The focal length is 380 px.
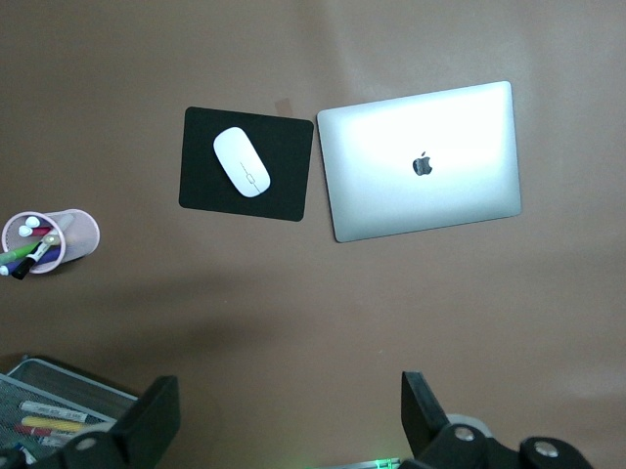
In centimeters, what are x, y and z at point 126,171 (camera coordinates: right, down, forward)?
(-31.1, -11.1, 61.9)

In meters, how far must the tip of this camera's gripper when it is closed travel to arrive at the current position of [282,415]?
0.571

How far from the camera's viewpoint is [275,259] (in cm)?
63.4

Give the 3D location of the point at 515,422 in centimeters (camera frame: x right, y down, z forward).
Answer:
(35.3, 32.5, 66.4)

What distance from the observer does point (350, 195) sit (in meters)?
0.611

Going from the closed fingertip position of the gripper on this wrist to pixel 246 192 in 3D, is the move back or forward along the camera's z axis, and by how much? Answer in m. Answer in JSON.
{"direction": "forward", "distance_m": 0.439}

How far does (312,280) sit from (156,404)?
1.676ft

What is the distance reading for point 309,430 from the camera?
676mm

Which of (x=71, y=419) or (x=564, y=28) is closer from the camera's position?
(x=564, y=28)

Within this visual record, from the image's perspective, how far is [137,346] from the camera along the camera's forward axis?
66.2cm

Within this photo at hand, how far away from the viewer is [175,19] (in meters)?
0.583

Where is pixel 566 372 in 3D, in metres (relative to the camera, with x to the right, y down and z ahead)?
(0.433, 0.232, 0.649)

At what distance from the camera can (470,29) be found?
57.5cm

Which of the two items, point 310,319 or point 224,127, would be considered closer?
point 224,127

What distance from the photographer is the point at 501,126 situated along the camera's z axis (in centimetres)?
59.0

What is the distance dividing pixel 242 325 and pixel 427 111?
0.465 meters

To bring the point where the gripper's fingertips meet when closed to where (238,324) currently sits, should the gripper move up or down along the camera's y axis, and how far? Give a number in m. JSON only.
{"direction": "down", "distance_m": 0.086}

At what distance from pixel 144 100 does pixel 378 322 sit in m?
0.529

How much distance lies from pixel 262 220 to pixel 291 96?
203 millimetres

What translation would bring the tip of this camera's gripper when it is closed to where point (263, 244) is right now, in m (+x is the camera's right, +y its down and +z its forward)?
(-0.077, -0.052, 0.467)

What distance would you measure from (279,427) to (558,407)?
1.615ft

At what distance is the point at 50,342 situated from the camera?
2.183 feet

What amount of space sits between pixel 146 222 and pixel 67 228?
0.369 ft

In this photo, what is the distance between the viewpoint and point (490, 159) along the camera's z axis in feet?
1.959

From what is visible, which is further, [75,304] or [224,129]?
[75,304]
